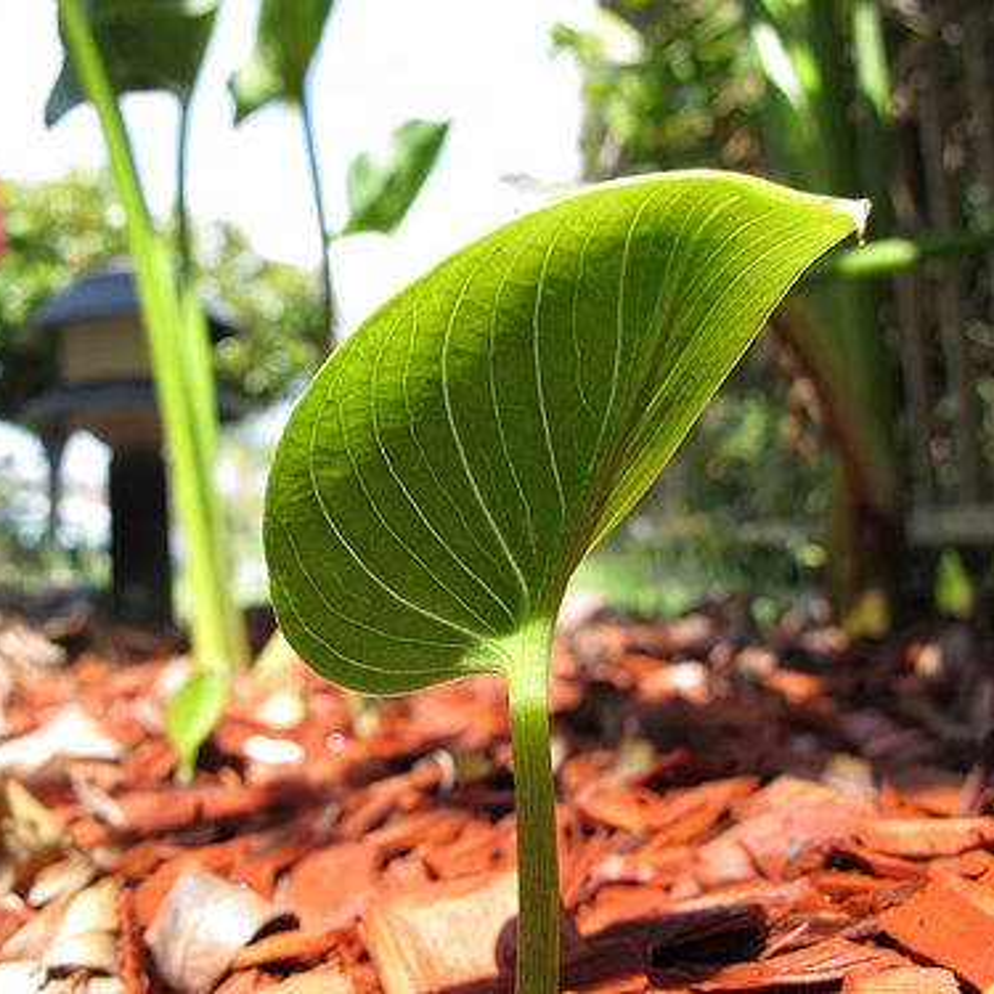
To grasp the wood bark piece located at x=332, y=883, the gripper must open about 20mm.
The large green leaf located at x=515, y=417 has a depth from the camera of 225mm.
